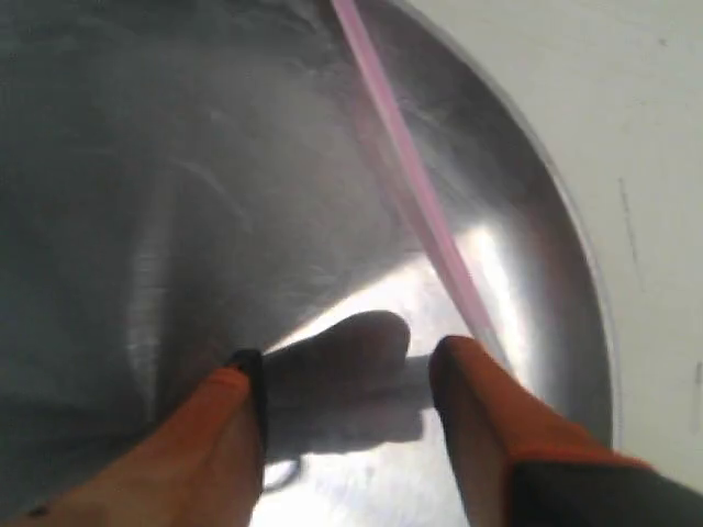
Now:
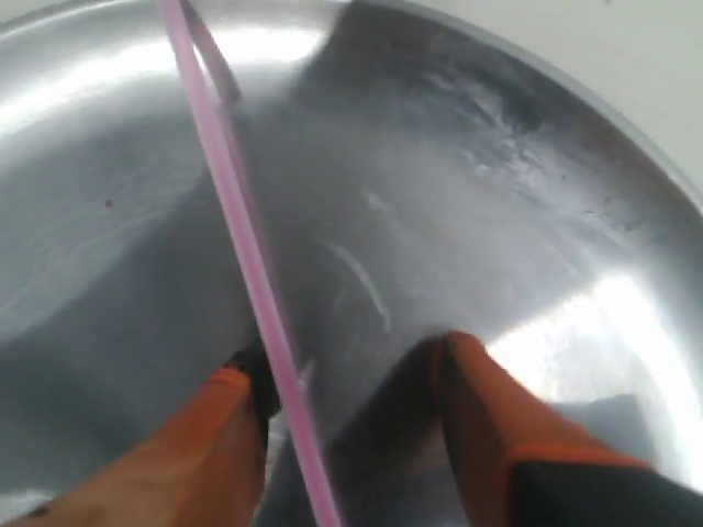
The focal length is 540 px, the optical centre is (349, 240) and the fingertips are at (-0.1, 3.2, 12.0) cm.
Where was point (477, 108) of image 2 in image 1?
[297, 16]
